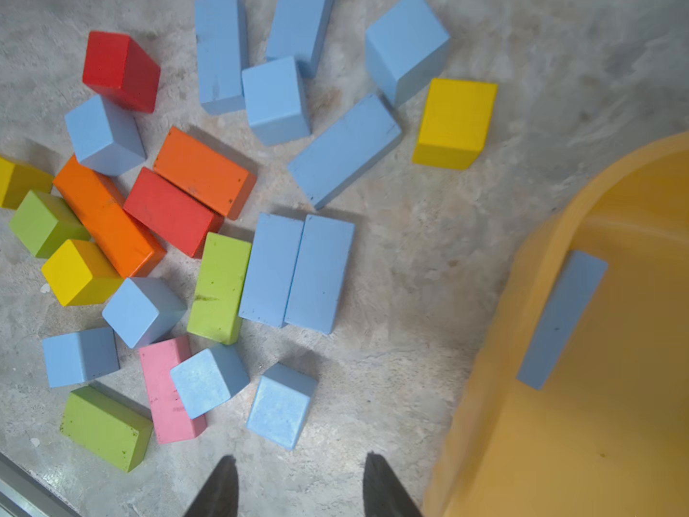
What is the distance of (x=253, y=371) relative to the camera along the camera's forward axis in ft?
0.66

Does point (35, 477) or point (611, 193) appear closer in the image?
point (611, 193)

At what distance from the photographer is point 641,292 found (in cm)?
18.4

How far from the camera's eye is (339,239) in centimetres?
18.7

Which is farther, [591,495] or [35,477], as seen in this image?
[35,477]

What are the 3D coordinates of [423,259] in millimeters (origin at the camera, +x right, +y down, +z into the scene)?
(44, 1, 197)

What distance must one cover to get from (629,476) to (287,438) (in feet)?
0.57

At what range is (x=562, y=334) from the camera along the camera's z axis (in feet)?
0.52

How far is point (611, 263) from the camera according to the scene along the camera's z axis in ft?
0.61

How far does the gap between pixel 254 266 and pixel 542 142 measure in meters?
0.17

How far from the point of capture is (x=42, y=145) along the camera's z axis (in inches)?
8.96

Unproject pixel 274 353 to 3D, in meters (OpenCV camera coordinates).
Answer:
(-0.046, 0.057, 0.201)

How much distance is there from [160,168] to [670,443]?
1.025 feet

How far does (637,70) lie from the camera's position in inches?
7.64

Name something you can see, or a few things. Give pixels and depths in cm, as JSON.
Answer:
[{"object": "orange tub", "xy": [677, 453], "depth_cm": 17.7}, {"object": "pink brick", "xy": [163, 393], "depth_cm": 19.1}, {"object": "green brick", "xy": [219, 287], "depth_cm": 19.2}, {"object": "table", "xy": [428, 328], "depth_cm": 19.4}]

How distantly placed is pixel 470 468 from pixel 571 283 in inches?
3.52

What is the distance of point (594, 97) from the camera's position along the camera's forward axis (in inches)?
7.68
